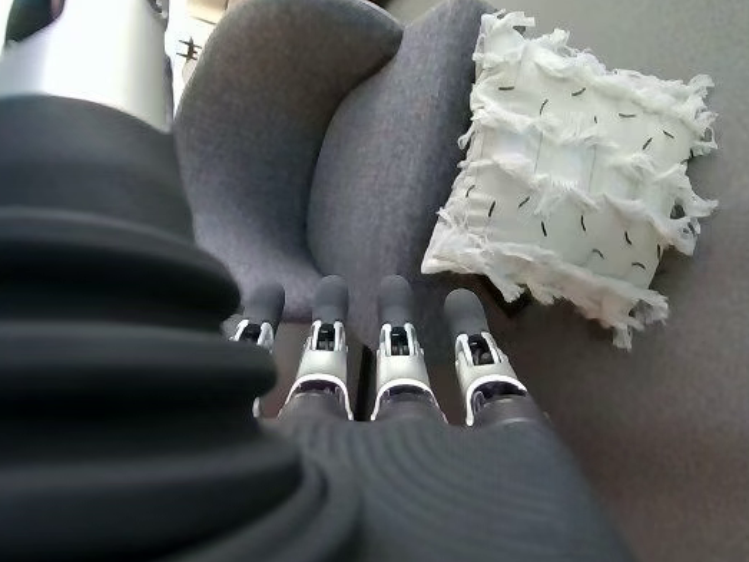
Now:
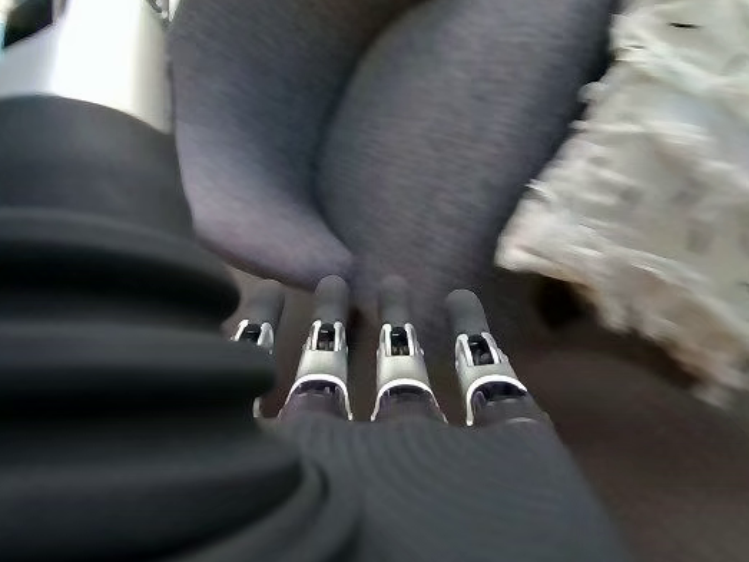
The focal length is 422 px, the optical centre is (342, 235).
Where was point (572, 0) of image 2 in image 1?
[440, 81]
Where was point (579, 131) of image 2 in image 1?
[461, 168]
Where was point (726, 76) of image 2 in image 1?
[539, 116]
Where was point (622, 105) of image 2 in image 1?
[479, 147]
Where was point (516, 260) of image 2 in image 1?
[430, 266]
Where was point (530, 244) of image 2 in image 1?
[437, 253]
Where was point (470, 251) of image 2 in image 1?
[406, 267]
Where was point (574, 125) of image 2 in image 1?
[459, 165]
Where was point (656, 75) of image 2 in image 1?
[491, 125]
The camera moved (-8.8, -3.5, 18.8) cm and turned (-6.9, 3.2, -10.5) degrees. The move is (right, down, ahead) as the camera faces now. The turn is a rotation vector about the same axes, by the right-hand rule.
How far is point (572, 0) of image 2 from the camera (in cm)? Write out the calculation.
Match in image 1: (440, 81)
Lens distortion: small
Without the rotation = (440, 81) rotated by (6.9, -3.2, 10.5) degrees = (452, 43)
Disparity in x = 452 - 572 = -120 px
Pixels from centre = 452 - 342 = 110 px
Depth = (focal length · move right - pixels from centre · move ahead) / disparity = (422 · (-8.8) - 110 · 18.8) / (-120) = (-3713.6 - 2068) / (-120) = -5781.6 / (-120) = 48.2 cm
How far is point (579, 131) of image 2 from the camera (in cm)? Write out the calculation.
Match in image 1: (461, 168)
Lens distortion: small
Without the rotation = (461, 168) rotated by (6.9, -3.2, 10.5) degrees = (453, 137)
Disparity in x = 453 - 579 = -126 px
Pixels from centre = 453 - 342 = 111 px
Depth = (focal length · move right - pixels from centre · move ahead) / disparity = (422 · (-8.8) - 111 · 18.8) / (-126) = (-3713.6 - 2086.8) / (-126) = -5800.4 / (-126) = 46.0 cm
